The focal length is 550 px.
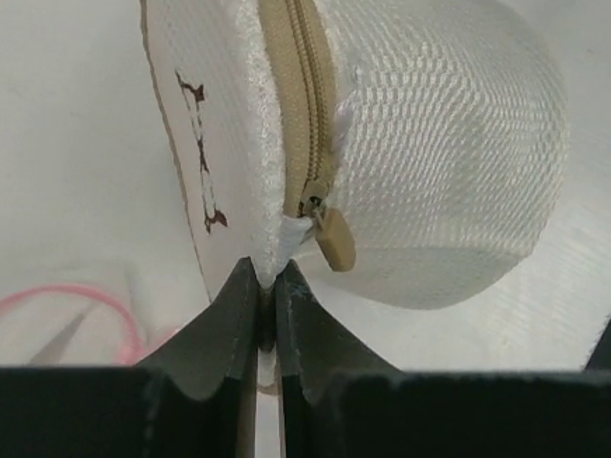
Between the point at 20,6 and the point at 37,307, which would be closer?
the point at 37,307

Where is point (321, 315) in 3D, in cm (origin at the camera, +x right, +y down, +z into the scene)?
(0.3, 1.6, 10.2)

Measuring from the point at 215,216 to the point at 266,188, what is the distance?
36 mm

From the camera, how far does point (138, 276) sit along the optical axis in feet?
1.239

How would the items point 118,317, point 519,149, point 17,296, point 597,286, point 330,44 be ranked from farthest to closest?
point 597,286 > point 118,317 > point 17,296 > point 519,149 > point 330,44

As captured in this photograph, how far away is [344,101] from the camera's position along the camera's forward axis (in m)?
0.127

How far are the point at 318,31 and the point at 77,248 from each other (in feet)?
1.016

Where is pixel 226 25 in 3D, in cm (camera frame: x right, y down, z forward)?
(-1.8, -4.6, 12.1)

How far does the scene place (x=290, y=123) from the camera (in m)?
0.118

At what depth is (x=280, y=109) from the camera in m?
0.117

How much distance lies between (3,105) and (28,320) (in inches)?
6.93

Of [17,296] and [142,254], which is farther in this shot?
[142,254]

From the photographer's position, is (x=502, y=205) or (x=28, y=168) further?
(x=28, y=168)

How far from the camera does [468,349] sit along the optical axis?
372 mm

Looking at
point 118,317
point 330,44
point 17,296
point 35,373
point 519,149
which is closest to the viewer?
point 35,373

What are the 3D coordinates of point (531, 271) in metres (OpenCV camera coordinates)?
(0.149, 0.027, 0.372)

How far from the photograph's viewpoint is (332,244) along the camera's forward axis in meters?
0.128

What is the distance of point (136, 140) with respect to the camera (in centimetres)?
38.0

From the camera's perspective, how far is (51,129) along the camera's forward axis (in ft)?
1.251

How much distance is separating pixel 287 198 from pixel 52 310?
23.3 centimetres

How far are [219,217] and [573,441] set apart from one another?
0.398ft

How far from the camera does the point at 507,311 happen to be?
0.372m
